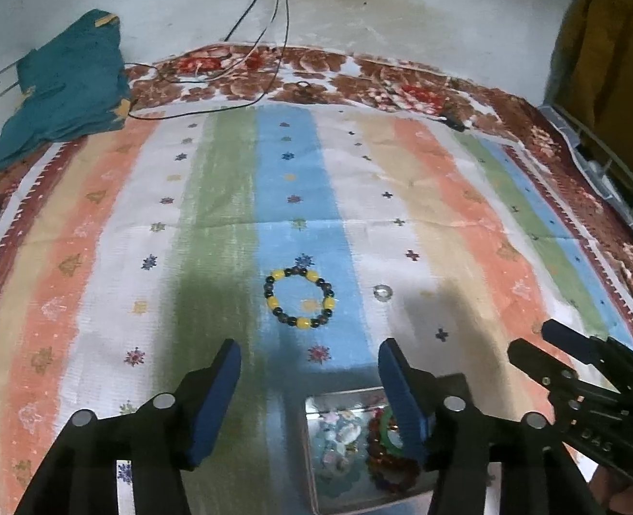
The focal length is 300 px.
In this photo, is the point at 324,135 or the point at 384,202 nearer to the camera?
the point at 384,202

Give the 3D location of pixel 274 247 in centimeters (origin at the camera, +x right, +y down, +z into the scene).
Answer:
(-5.1, -1.2, 35.6)

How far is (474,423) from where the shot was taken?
0.206 ft

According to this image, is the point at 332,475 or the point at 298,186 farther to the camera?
the point at 298,186

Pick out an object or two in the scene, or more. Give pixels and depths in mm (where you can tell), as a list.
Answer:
- pale bead bracelet [343,431]
- small clear ring [383,292]
- green bangle [388,431]
- metal jewelry box [311,460]
- striped cloth [448,224]: 430 mm
- yellow-and-black bead bracelet [301,298]

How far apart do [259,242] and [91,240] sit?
0.784 ft

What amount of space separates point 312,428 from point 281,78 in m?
0.818

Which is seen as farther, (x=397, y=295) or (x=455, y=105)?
(x=455, y=105)

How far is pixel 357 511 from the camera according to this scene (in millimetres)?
137

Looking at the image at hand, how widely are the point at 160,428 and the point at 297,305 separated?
250mm

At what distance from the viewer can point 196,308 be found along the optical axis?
0.938 feet

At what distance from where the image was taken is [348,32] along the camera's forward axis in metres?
0.755

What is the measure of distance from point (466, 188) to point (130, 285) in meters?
0.575

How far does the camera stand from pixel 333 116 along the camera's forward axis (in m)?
0.626

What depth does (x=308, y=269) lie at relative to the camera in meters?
0.343

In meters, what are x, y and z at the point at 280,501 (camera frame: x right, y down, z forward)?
(-0.028, 0.195, 0.178)

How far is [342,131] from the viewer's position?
58.1cm

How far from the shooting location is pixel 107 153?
1.468 ft
